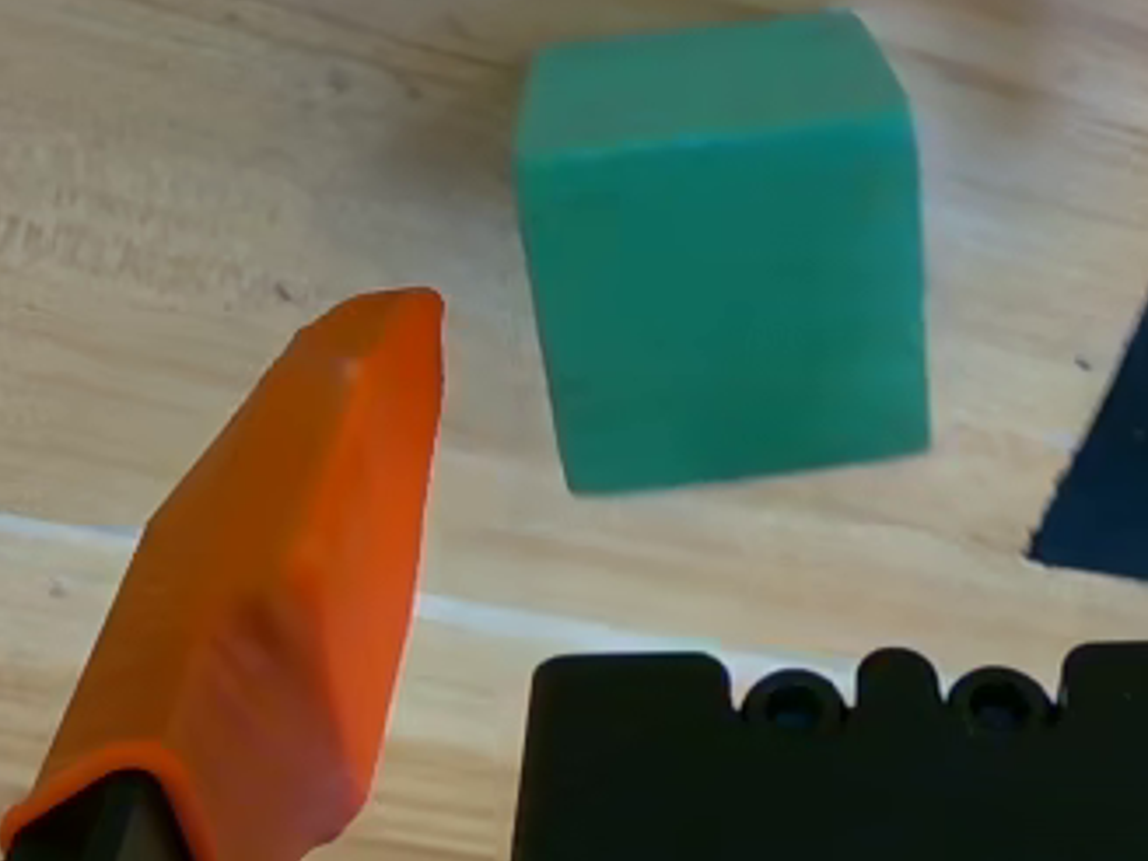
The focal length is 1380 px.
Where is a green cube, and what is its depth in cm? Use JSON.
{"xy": [722, 250], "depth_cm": 13.9}
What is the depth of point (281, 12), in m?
0.166
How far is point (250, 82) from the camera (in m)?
0.170
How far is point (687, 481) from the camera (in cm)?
15.0
